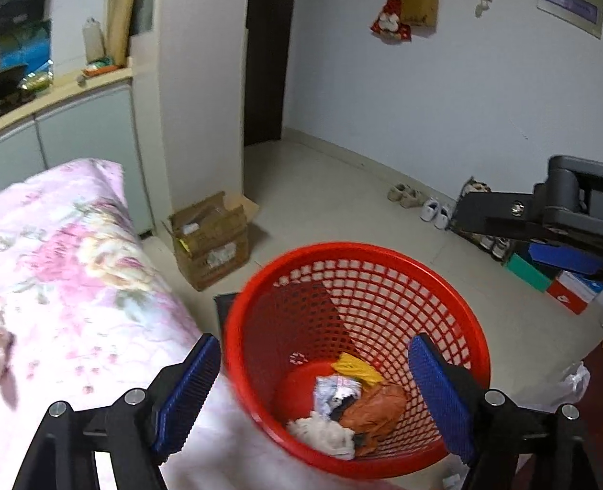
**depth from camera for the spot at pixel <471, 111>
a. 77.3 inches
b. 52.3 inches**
b.

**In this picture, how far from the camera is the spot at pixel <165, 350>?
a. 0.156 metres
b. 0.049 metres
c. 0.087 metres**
a.

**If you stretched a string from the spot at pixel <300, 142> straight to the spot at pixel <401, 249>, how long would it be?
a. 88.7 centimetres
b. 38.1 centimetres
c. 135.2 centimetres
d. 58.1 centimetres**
c.

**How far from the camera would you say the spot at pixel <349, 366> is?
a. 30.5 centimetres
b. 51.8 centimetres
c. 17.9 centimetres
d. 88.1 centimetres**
a.

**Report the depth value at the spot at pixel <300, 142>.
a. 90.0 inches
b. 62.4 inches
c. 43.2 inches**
a.

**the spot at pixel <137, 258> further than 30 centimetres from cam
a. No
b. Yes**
a.

